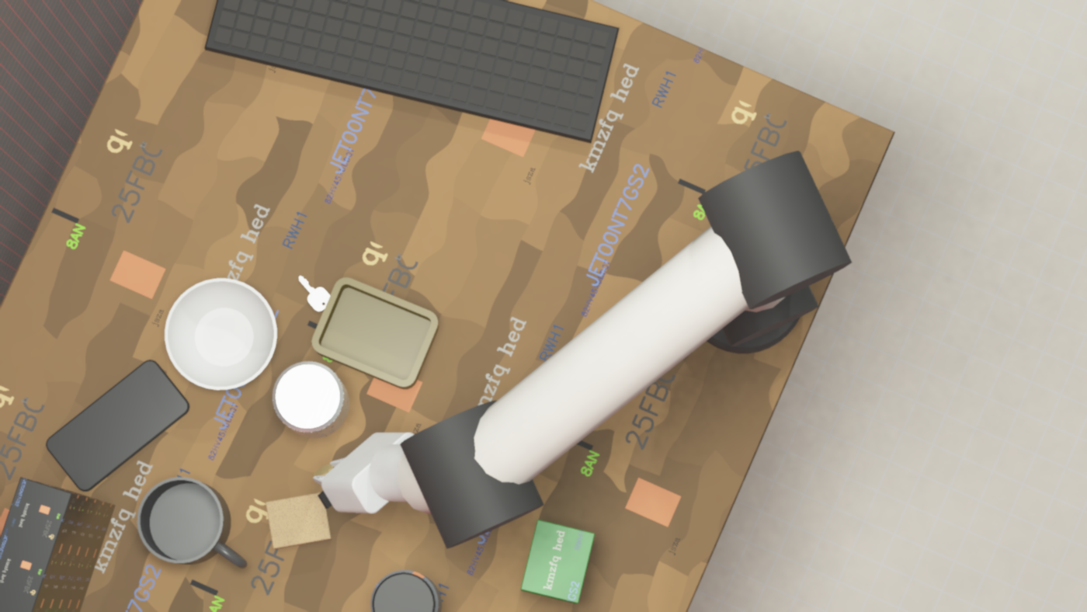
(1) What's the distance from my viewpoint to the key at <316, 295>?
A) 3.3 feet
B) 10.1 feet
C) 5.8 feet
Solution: B
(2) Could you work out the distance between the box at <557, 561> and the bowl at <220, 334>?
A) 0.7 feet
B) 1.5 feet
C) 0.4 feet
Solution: B
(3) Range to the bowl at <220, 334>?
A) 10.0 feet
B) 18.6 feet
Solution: A
